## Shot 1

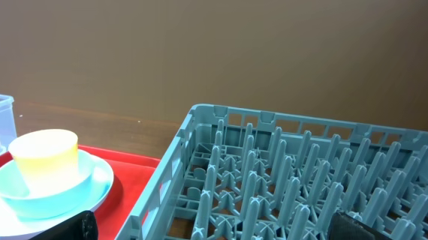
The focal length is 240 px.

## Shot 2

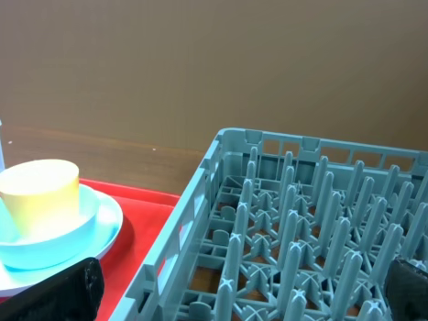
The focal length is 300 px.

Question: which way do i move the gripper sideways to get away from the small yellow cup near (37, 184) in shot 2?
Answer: right

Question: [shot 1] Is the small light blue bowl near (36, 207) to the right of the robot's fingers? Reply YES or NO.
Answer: NO

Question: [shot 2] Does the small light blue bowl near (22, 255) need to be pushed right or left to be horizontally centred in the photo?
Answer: right

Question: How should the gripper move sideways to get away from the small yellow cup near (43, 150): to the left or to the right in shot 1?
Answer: right

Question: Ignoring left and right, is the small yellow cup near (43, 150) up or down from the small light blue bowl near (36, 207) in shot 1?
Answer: up

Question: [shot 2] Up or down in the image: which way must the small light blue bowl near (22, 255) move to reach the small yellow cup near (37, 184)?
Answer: up

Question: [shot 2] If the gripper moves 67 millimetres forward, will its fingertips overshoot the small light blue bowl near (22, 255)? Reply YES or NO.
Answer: NO

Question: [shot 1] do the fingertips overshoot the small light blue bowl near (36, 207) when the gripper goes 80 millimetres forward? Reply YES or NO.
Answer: NO

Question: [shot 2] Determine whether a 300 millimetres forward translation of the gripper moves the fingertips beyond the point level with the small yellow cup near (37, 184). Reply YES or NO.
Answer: YES

